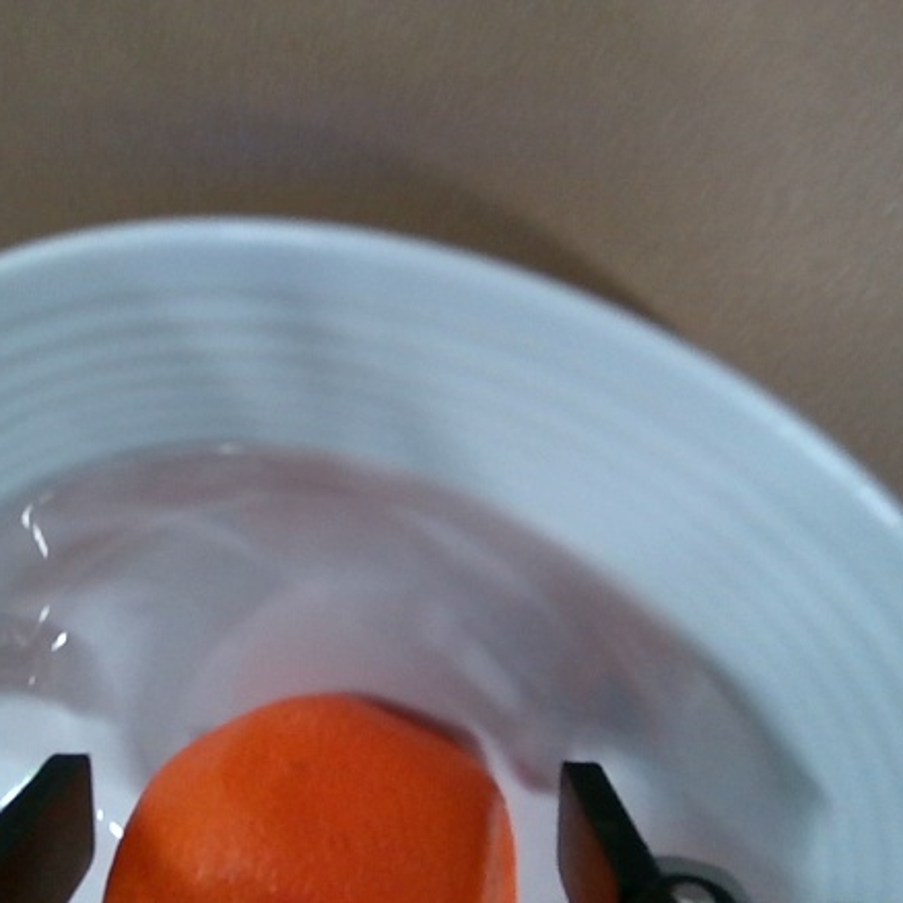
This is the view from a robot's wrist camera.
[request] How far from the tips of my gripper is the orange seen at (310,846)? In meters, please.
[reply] Something like 0.045 m.
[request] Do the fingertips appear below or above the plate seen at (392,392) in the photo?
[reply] The fingertips appear below the plate seen at (392,392) in the photo.
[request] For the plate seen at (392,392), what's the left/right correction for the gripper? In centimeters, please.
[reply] It's 1.2 cm right.
